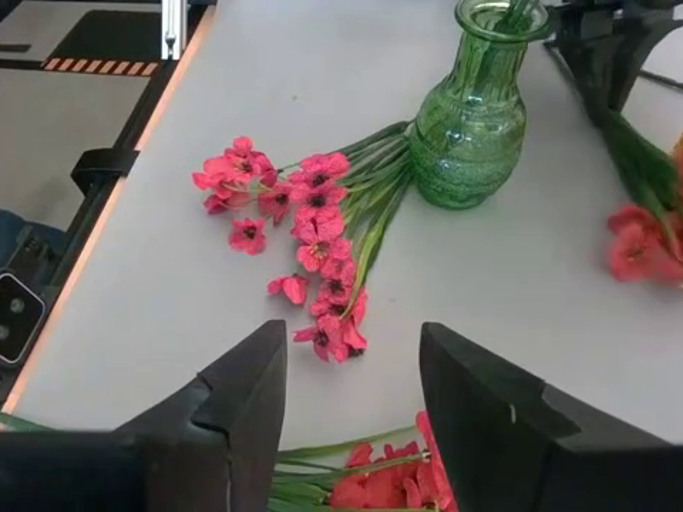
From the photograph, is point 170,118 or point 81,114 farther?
point 81,114

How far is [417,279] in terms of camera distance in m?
0.311

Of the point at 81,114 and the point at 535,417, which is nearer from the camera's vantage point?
the point at 535,417

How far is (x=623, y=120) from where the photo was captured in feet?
1.232

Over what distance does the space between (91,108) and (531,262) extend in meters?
1.808

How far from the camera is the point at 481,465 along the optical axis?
76 mm

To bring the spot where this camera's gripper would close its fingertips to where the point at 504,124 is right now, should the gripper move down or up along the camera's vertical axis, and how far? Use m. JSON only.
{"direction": "up", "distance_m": 0.100}

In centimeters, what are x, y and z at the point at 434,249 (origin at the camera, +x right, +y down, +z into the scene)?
(6.4, -0.4, 32.5)

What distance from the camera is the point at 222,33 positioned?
1.562 feet

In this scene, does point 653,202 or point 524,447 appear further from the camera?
point 653,202

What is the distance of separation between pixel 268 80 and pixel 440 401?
399 millimetres

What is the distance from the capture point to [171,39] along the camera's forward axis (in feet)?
1.498

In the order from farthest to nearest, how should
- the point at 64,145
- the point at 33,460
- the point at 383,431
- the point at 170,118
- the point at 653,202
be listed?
the point at 64,145 > the point at 170,118 > the point at 653,202 > the point at 383,431 > the point at 33,460

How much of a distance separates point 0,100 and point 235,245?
1956mm

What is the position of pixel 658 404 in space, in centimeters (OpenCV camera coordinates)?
(17.8, 8.4, 26.7)

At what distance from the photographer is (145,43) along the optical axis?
1955mm

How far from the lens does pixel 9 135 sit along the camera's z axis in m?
1.581

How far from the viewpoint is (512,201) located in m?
0.349

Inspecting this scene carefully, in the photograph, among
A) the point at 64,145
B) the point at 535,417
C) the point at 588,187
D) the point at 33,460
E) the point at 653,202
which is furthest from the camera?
the point at 64,145

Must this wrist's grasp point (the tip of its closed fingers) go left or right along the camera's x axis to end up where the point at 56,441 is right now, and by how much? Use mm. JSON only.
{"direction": "left", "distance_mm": 26}

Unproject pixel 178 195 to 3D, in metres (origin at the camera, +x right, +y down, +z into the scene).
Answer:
(-0.127, -0.047, 0.350)

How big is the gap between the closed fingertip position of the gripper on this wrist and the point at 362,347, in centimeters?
17.0

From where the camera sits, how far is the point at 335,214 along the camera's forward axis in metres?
0.289

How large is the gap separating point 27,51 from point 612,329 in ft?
7.986

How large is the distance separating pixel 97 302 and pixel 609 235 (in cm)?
35.6

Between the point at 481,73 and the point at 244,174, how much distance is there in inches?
6.44

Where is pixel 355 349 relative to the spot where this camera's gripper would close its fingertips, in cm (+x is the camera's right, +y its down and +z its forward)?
(0.4, 3.7, 16.6)
